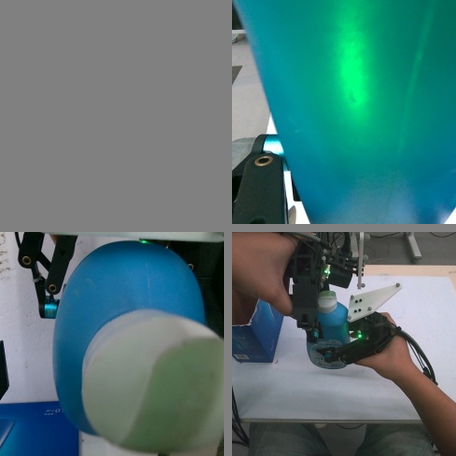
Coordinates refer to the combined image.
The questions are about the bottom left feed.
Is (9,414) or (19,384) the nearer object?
(9,414)

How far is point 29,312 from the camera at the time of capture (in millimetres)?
288

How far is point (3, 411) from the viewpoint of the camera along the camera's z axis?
0.982 ft

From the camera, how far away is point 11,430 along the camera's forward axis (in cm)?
26.0

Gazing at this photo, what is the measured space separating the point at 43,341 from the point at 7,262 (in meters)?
0.124

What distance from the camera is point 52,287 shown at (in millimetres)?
134

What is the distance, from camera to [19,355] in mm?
303

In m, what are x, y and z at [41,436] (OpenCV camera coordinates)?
(-0.091, 0.120, 0.251)

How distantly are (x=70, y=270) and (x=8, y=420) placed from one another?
23.7 cm

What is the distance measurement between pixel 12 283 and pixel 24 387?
0.539ft

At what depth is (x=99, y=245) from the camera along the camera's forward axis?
0.924 feet

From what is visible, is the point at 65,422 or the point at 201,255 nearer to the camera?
the point at 65,422

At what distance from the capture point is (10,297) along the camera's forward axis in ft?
0.911

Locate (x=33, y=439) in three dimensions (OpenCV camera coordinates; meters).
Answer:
(-0.099, 0.122, 0.246)

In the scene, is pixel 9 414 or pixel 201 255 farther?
pixel 201 255

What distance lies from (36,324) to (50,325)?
21 mm

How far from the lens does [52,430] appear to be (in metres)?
0.265

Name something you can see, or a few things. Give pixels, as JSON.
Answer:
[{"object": "cap", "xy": [167, 386]}]
